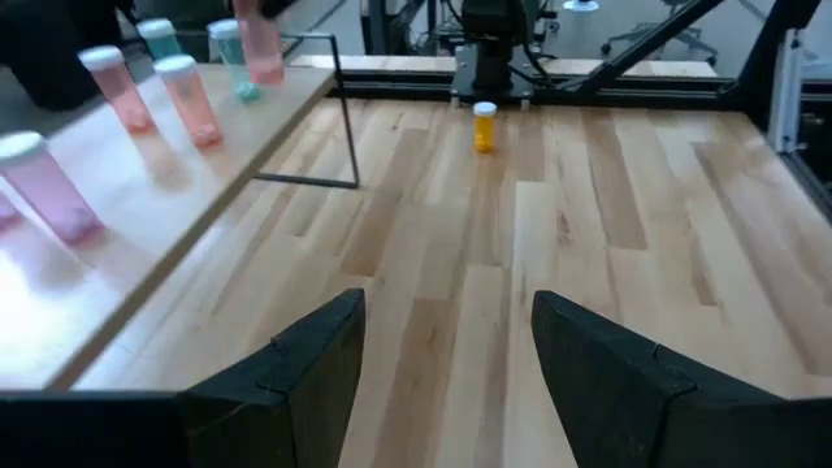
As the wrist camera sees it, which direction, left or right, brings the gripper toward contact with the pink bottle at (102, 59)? Left
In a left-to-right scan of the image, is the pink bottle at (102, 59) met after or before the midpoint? Before
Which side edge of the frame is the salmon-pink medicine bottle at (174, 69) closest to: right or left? Left
